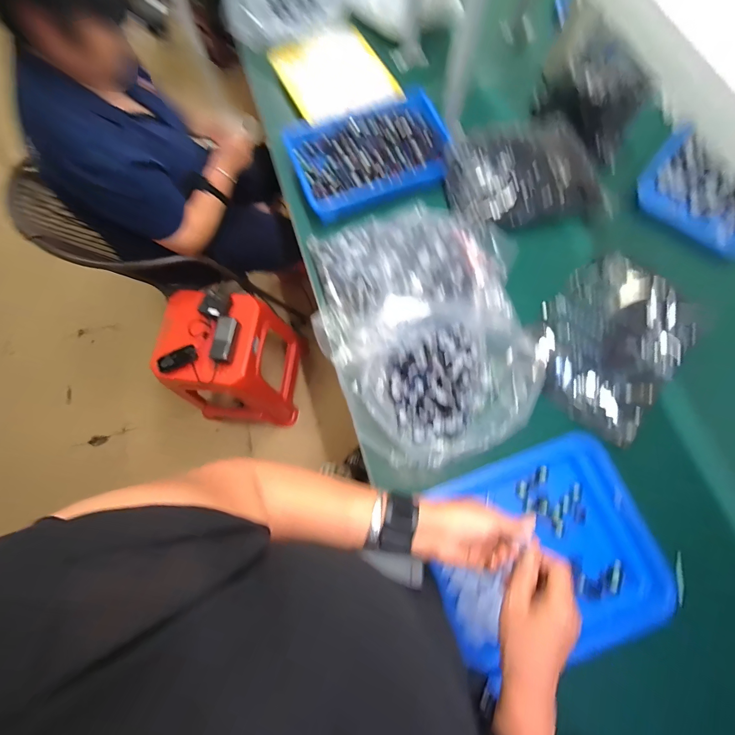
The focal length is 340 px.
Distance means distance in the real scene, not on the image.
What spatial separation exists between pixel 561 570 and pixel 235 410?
1301mm

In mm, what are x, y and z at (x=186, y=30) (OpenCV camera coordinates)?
(-787, -1466, 1498)

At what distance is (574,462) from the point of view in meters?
0.623

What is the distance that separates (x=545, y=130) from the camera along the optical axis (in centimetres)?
76.5

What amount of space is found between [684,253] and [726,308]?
159mm

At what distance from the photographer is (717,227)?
75.4 centimetres

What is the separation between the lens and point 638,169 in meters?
0.813

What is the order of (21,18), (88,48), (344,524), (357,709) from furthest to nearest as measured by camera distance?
(88,48)
(21,18)
(344,524)
(357,709)

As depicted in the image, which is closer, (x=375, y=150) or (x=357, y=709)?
(x=357, y=709)

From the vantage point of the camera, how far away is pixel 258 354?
1089mm

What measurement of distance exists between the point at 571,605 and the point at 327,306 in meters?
0.613

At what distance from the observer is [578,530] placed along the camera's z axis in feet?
1.977

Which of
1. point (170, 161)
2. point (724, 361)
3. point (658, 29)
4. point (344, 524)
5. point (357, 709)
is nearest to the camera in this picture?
point (357, 709)

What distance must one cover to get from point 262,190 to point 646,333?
49.69 inches

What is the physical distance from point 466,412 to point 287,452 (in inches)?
40.24

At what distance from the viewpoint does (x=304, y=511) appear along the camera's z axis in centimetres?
33.1

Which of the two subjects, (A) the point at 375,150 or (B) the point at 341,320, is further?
(A) the point at 375,150

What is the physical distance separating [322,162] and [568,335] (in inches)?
27.57

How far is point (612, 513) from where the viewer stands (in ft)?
1.988

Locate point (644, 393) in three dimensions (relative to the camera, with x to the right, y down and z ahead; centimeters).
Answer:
(53.1, 5.0, 66.1)

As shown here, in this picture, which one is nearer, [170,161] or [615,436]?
[615,436]

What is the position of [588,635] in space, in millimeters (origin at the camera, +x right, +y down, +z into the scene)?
(364, 442, 567)

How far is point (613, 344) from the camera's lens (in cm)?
69.0
